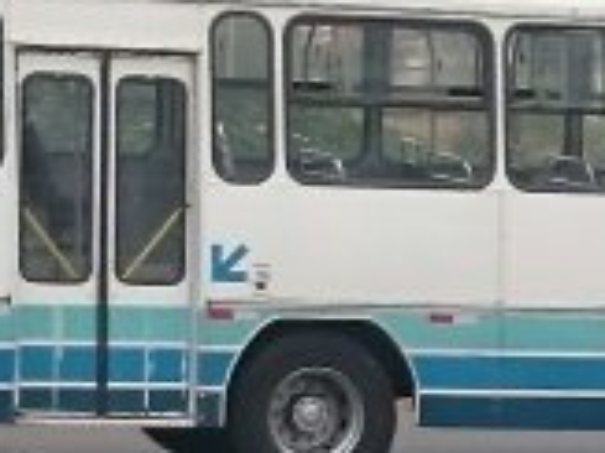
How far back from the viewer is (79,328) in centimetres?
1571

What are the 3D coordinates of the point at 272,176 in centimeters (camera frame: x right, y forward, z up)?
(-14, 1595, 24)

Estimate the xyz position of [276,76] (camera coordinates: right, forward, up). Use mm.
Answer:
(-127, 15975, 734)

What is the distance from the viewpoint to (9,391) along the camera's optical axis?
51.2 feet

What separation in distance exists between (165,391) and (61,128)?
1.36 meters

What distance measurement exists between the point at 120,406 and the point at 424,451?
3364mm

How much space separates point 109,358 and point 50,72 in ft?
4.58

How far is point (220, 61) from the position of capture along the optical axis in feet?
52.3

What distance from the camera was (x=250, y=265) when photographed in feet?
52.1

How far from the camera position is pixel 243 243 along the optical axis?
1589 centimetres

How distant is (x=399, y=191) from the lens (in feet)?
52.9

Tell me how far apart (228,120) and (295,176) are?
0.42 meters

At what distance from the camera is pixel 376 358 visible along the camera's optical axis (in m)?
16.3

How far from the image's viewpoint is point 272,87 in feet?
52.4

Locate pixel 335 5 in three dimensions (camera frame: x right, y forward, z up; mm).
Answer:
(163, 16066, 1087)

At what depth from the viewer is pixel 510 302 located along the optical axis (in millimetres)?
16208

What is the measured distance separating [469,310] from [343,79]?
1303 mm
